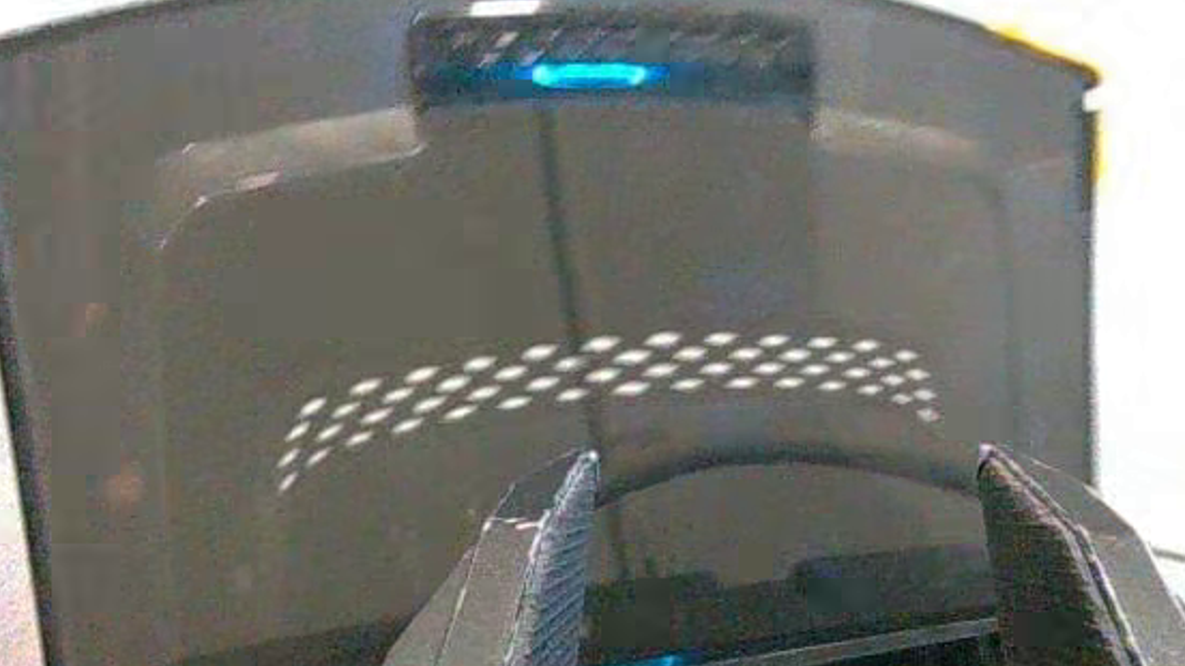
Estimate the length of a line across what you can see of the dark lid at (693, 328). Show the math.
Actual size ≈ 43.4 cm
Edges: (15, 431), (1087, 269)
Apparent size = √((1087 − 15)² + (431 − 269)²) = 1084 px
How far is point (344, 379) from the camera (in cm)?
32.1
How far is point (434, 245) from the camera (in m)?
0.320
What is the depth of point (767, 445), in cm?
36.8
